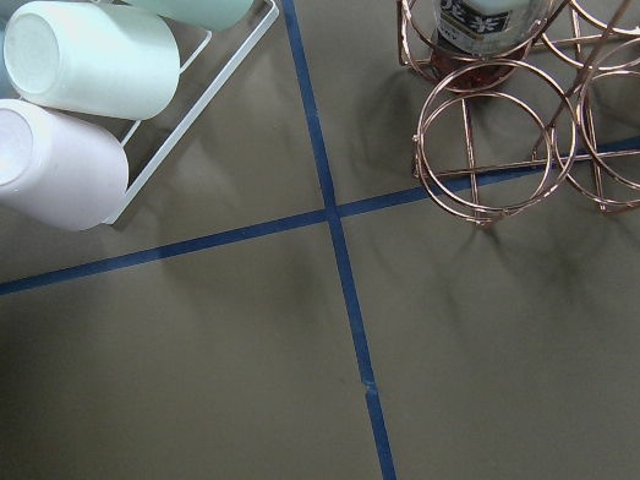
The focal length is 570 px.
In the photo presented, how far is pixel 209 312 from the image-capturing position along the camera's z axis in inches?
17.85

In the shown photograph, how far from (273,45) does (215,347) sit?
0.809 ft

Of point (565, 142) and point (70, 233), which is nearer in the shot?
point (565, 142)

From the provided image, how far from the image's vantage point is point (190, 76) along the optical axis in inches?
18.40

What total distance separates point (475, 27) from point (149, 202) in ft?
0.956

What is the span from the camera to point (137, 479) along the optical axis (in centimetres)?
45.3

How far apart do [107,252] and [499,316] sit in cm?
31.6

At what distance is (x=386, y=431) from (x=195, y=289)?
0.184m

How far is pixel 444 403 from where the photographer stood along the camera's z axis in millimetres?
421

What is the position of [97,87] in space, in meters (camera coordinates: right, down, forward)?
(-0.130, -0.089, 0.328)

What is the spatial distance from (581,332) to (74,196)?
355mm

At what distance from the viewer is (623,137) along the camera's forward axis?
16.31 inches

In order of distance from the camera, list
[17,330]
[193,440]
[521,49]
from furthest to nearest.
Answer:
1. [17,330]
2. [193,440]
3. [521,49]

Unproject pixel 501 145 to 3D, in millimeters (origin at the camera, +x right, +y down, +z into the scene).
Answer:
(136, -71, 427)

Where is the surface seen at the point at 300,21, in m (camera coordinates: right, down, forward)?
(-0.016, -0.177, 0.457)

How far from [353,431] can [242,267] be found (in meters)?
0.151

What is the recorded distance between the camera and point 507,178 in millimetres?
425

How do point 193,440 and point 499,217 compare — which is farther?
point 193,440

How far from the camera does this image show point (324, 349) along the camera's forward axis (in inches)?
17.23

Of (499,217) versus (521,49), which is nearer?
(521,49)

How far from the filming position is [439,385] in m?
0.423

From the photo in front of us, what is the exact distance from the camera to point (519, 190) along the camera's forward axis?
423mm

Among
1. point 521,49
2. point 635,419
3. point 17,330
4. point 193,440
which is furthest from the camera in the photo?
point 17,330
